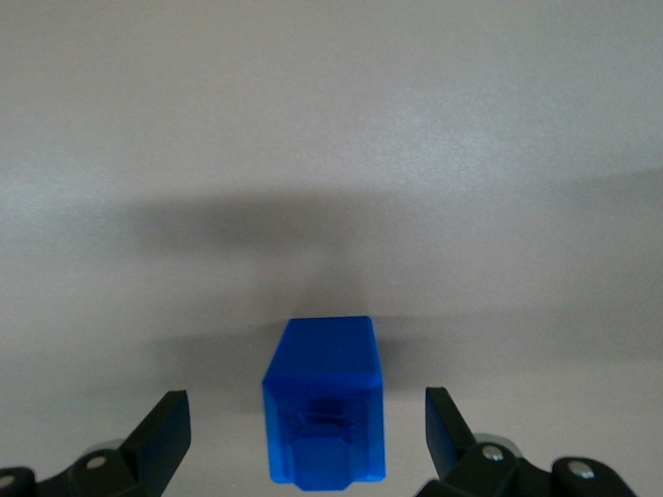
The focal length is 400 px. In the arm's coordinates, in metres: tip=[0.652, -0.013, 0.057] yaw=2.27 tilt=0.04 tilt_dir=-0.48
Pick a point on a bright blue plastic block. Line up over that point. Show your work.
Bright blue plastic block: pixel (323, 378)
Going straight down, the gripper lands at: (311, 386)
Error right in the picture ≈ 0.005 m
Error up in the picture ≈ 0.005 m
Picture right, in the arm's axes = (cos(yaw), sin(yaw)) = (cos(2.27), sin(2.27)) = (-0.644, 0.765)
Picture up, in the arm's axes = (-sin(yaw), cos(yaw)) = (-0.765, -0.644)
Move = error right · picture right + error up · picture up = 0.005 · (-0.644, 0.765) + 0.005 · (-0.765, -0.644) = (-0.007, 0.001) m
Goal = tip + move = (0.652, -0.013) + (-0.007, 0.001) = (0.645, -0.012) m
Distance to move = √((-0.007)² + 0.001²) = 0.007 m
Already lined up (within 0.02 m)? 0.007 < 0.02, so yes
